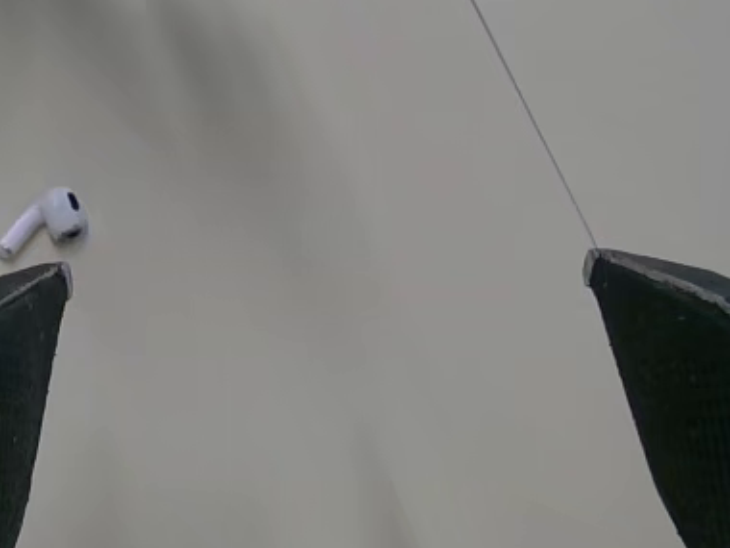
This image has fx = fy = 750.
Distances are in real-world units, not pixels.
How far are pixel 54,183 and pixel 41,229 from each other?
around 1.9 centimeters
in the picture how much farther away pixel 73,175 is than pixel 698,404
around 16.2 centimeters
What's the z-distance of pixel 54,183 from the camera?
around 24.0 centimeters
